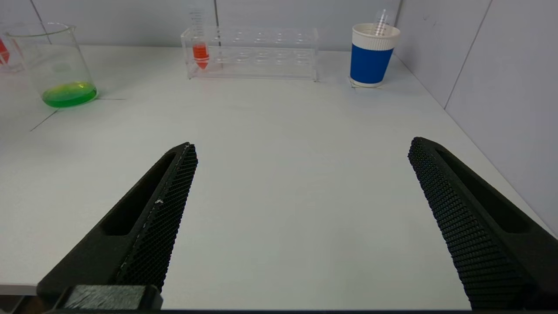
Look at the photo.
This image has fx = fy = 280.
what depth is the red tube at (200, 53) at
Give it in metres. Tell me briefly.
0.503 meters or so.
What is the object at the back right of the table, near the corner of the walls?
A blue and white cup
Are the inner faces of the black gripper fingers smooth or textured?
Textured
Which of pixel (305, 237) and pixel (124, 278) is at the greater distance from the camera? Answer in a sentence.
The more distant is pixel (305, 237).
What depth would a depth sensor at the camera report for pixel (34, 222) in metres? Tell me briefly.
Close to 0.259 meters.
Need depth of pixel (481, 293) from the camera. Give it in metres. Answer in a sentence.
That's 0.078 meters.
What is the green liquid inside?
The green liquid is in a clear beaker.
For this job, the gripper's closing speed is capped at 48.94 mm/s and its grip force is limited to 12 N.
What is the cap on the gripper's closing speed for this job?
48.94 mm/s
